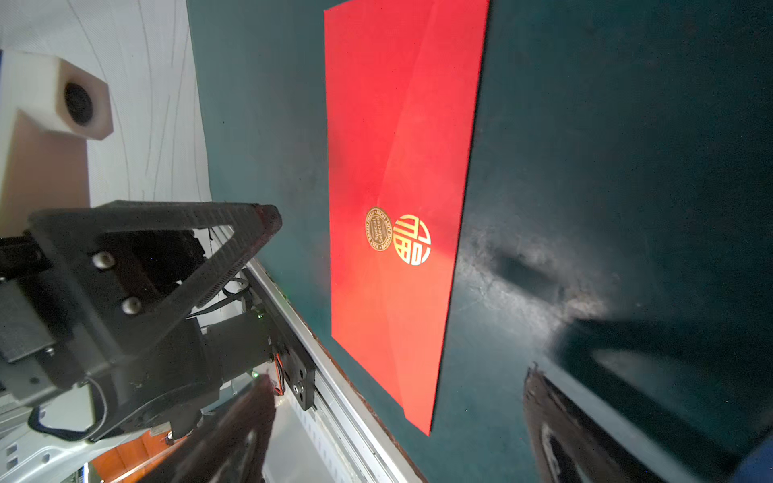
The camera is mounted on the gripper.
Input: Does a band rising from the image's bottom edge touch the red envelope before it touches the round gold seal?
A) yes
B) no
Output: B)
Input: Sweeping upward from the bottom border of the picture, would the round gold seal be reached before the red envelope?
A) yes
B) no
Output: A)
